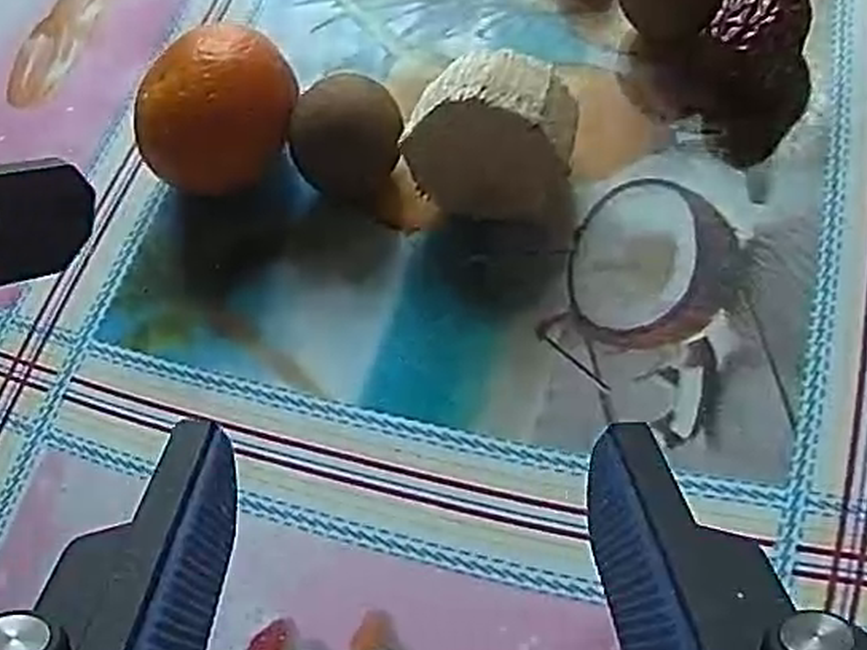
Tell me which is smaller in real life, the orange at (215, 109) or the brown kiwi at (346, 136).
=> The brown kiwi
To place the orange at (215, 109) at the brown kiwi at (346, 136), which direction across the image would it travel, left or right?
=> Right
